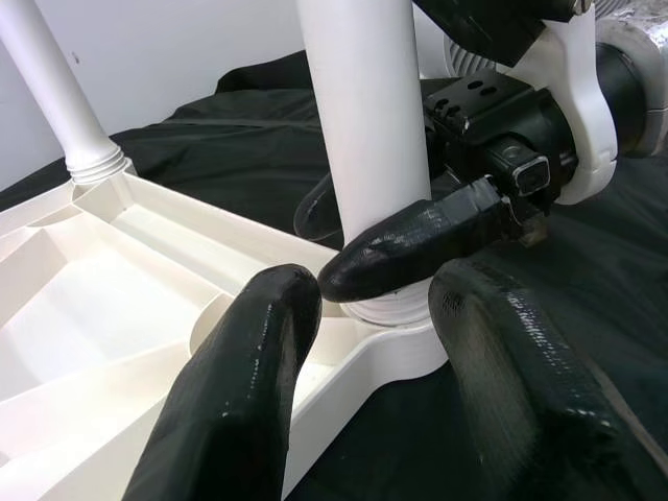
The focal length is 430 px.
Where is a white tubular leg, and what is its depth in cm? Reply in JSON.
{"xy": [360, 42], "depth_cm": 13.2}
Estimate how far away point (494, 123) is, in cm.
14.9
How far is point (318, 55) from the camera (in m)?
0.14
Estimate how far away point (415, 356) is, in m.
0.18
